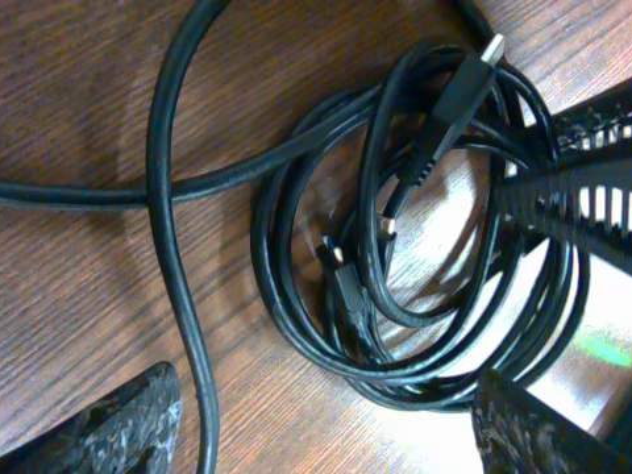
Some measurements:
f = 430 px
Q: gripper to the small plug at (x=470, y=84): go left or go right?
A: right
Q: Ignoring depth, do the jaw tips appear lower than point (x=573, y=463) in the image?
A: no
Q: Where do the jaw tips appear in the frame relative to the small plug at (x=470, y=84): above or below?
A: below
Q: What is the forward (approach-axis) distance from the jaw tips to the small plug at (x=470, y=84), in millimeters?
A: 68
